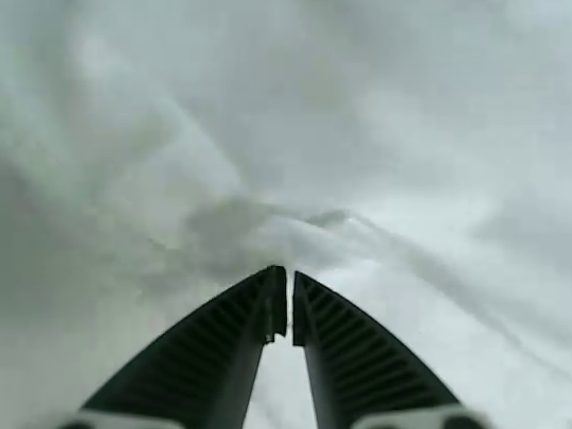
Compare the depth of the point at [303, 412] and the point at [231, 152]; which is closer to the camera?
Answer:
The point at [231, 152], I think.
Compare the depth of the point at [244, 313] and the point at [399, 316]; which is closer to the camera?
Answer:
The point at [244, 313], I think.
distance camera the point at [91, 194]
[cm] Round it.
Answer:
I'd estimate 15 centimetres.
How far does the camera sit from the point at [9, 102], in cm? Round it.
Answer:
14 centimetres, roughly.
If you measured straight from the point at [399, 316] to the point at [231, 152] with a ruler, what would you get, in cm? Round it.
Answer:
Straight line: 8 centimetres.
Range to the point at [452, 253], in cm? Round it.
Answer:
Maybe 15 centimetres.
